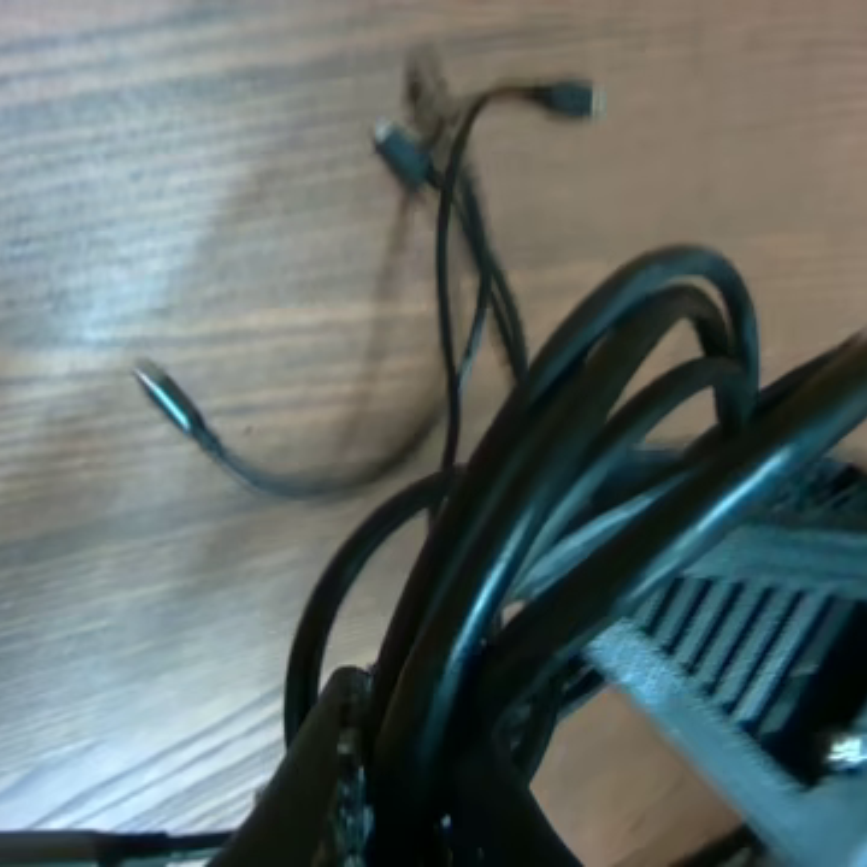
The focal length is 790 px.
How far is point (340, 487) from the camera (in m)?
0.35
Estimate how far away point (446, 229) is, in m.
0.36
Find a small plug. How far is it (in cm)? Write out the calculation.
Location: (400, 152)
Opposite edges: (375, 128), (426, 179)
Size in the image = √((426 - 375)² + (179 - 128)²) = 72 px
Real size ≈ 3.2 cm
Depth = focal length × real size / size in the image = 790 × 3.2 / 72 = 35.1 cm
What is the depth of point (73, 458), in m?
0.30
